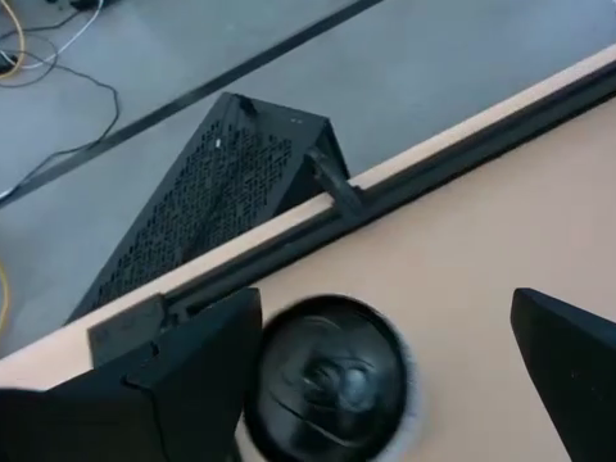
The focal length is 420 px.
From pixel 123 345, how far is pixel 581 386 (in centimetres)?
24.6

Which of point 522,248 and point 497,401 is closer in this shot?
point 497,401

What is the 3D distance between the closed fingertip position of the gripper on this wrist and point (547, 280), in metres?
0.206

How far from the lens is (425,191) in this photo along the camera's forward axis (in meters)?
0.306

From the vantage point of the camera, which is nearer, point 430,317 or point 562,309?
point 562,309

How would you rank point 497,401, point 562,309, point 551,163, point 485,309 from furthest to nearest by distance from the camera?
1. point 551,163
2. point 485,309
3. point 497,401
4. point 562,309

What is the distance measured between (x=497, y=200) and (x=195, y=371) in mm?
276

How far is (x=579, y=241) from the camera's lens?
10.38 inches

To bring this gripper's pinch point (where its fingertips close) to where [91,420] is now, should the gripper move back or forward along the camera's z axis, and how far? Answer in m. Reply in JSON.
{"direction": "back", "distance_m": 0.059}

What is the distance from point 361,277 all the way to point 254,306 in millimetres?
210

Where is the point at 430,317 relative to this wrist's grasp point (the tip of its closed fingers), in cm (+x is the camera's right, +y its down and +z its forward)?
(6.2, 3.8, 16.6)

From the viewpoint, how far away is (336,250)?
31.7cm

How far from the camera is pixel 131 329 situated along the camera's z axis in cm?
26.1

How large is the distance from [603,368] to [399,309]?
21.8 cm

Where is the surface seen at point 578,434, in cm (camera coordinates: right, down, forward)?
(5.3, 4.0, 7.6)

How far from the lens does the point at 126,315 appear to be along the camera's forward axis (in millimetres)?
267

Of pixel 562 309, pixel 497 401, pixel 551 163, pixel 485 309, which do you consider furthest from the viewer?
pixel 551 163

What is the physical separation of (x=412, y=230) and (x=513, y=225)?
0.072 meters

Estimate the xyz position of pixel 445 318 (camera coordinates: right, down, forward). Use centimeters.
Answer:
(9.3, 5.9, 27.0)

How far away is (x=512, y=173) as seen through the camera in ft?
0.983

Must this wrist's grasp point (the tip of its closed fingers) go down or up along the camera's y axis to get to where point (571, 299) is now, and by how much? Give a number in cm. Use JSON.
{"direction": "down", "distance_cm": 2.4}

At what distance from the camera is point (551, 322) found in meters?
0.084

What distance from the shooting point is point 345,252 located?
1.034 ft

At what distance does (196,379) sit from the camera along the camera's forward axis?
0.073 metres

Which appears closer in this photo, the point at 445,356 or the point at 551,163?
the point at 445,356

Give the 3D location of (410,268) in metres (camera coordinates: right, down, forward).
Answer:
(0.074, 0.027, 0.293)

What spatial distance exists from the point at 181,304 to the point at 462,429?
19.1cm
